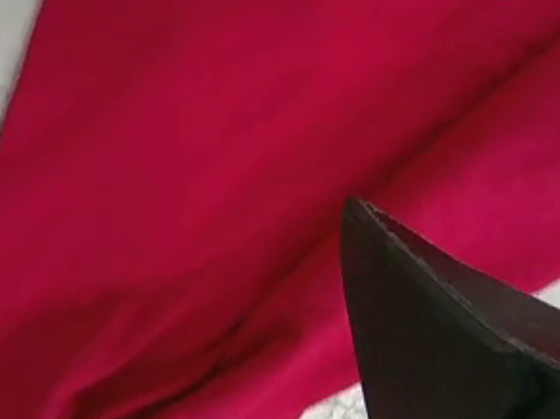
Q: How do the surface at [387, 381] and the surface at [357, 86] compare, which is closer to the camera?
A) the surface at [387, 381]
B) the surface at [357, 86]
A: A) the surface at [387, 381]
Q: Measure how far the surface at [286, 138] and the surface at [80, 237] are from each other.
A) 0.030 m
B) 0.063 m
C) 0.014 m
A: B) 0.063 m
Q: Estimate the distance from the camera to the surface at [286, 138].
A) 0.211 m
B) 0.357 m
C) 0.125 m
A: A) 0.211 m
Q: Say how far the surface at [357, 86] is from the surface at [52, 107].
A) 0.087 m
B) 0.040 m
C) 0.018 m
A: A) 0.087 m
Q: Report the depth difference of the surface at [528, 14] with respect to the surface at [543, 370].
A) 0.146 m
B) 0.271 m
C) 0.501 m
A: A) 0.146 m
